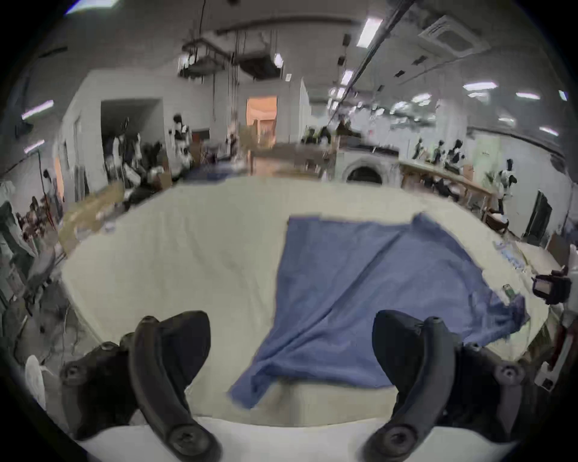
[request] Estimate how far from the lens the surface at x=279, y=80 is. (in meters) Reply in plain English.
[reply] The surface at x=279, y=80 has a depth from the camera of 4.491 meters.
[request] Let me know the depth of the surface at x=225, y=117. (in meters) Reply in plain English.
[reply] The distance between the lens and the surface at x=225, y=117 is 4.773 meters.
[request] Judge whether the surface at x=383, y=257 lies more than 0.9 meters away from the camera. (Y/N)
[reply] N
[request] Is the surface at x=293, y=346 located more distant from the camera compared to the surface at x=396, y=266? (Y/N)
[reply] N
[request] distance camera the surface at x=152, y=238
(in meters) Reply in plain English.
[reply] As far as I can tell, the surface at x=152, y=238 is 0.417 meters from the camera.
